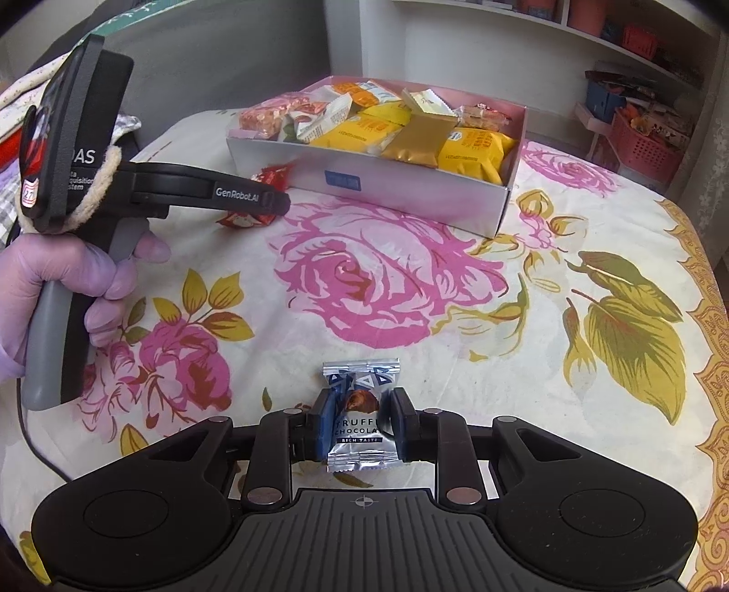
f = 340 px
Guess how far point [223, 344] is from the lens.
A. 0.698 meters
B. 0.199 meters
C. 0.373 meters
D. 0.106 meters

B

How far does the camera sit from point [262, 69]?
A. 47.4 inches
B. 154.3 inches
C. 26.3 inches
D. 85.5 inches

C

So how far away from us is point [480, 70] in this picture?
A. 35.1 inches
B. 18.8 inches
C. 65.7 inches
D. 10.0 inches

A

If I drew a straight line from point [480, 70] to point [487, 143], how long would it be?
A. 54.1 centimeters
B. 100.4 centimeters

B

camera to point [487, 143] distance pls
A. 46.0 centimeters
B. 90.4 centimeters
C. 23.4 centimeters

C

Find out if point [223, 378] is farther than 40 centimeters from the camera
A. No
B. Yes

A

